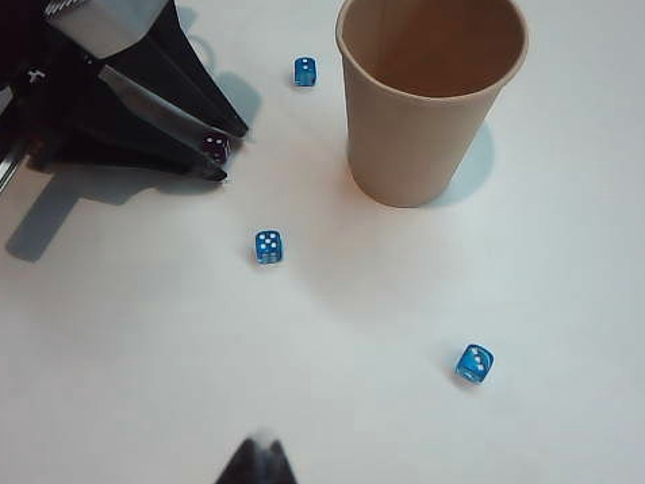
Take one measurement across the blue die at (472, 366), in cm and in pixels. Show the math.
Actual size ≈ 1.4 cm
Opposite edges: (466, 377), (483, 348)
Apparent size = sqrt((483 - 466)^2 + (377 - 348)^2) = 34 px
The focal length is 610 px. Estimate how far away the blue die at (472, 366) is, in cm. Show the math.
Distance = focal length * actual size / apparent size = 610 * 1.4 / 34 = 25.1 cm
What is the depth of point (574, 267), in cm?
29.0
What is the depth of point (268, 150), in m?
0.32
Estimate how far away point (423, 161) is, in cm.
26.6
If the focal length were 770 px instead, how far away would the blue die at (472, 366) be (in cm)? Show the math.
Distance = focal length * actual size / apparent size = 770 * 1.4 / 34 = 31.7 cm
